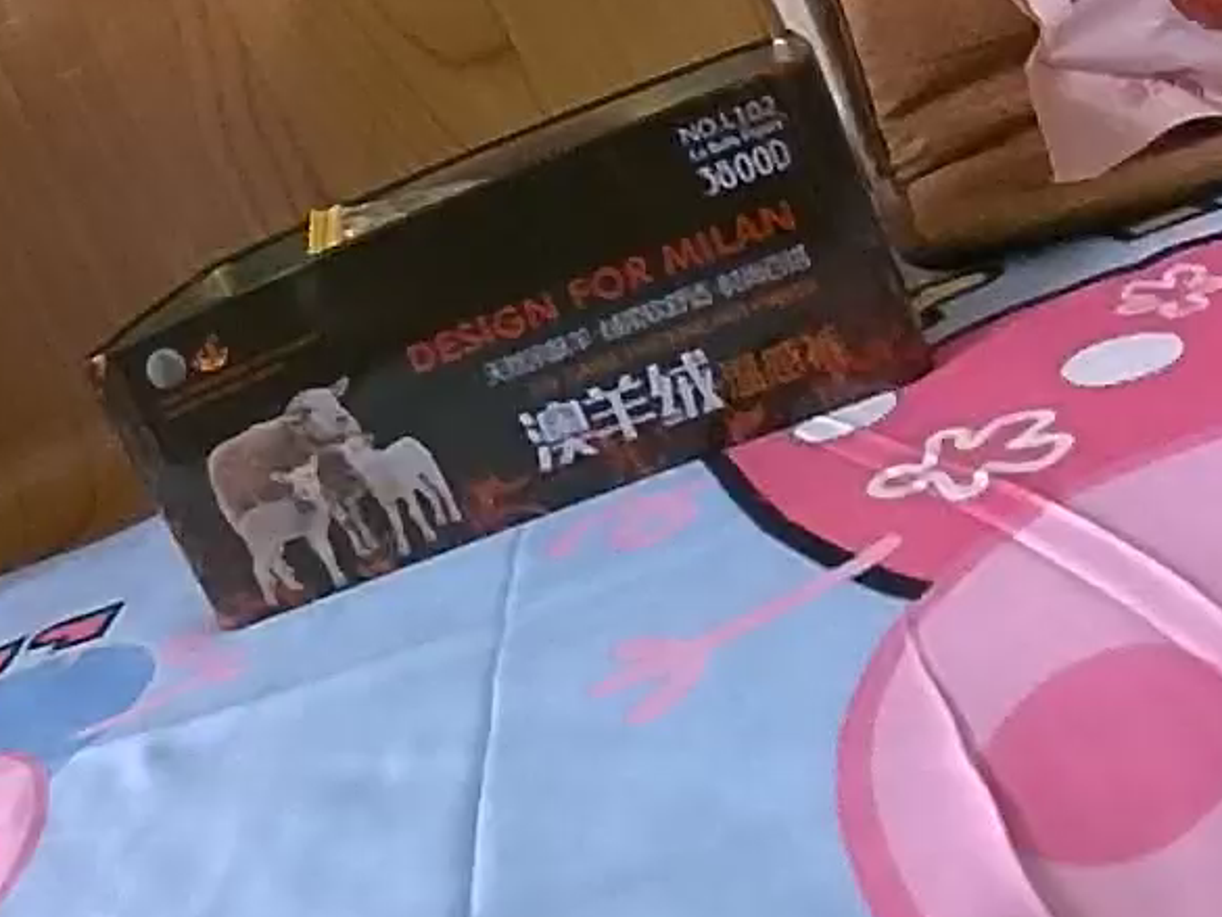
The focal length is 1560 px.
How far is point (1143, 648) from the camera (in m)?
0.230
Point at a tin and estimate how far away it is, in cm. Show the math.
Location: (500, 391)
Opposite edges: (140, 475), (870, 197)
Span in pixels = sqrt((870 - 140)**2 + (475 - 197)**2) = 781 px
Real span ~ 19.7 cm
Depth = focal length * real span / span in pixels = 1560 * 19.7 / 781 = 39.3 cm
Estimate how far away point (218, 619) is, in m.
0.413
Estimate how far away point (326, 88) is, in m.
0.535
